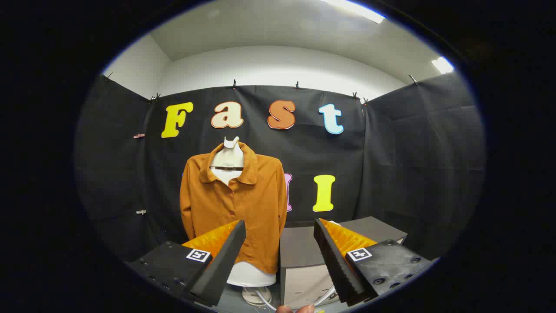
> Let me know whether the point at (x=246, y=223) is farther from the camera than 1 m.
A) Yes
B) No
B)
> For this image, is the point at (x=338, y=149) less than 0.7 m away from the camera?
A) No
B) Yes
A)
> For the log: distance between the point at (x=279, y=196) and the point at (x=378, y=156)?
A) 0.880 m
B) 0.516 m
A)
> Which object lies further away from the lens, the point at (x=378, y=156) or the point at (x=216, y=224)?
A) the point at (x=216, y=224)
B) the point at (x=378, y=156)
B)
